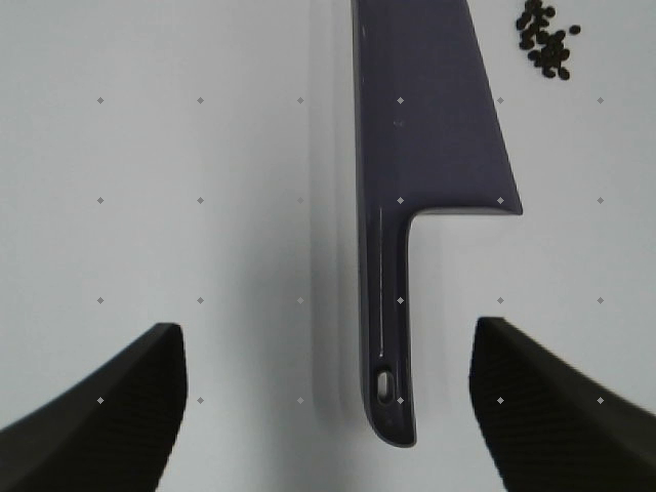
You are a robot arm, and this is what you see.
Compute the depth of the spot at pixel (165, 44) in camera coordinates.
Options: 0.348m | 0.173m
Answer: 0.348m
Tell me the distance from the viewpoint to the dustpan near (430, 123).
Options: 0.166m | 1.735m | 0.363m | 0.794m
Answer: 0.363m
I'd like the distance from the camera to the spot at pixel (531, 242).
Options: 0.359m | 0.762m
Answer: 0.359m
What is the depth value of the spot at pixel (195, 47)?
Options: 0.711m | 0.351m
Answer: 0.351m
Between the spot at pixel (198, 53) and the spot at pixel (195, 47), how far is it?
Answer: 0.004m.
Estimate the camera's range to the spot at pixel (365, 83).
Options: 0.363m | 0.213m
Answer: 0.363m
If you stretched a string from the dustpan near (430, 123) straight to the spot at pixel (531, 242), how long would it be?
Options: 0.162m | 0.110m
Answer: 0.110m
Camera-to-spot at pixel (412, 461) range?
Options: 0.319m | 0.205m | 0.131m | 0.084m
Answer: 0.319m
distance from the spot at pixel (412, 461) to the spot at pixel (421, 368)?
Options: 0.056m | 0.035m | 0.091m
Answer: 0.056m
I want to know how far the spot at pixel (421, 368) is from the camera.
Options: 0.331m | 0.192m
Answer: 0.331m
